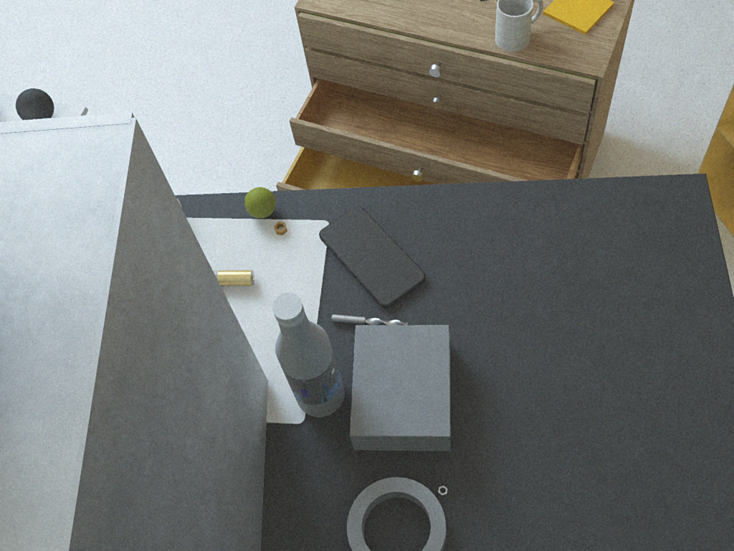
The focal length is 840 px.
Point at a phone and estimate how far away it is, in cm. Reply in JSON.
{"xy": [372, 257], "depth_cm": 111.4}
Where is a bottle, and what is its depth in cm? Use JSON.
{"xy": [307, 359], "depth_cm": 88.8}
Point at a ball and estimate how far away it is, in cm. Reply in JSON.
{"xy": [260, 202], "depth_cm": 113.8}
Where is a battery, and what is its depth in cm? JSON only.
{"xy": [235, 278], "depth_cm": 110.4}
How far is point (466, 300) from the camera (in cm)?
108.0
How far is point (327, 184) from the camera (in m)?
2.076
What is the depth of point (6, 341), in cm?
53.5
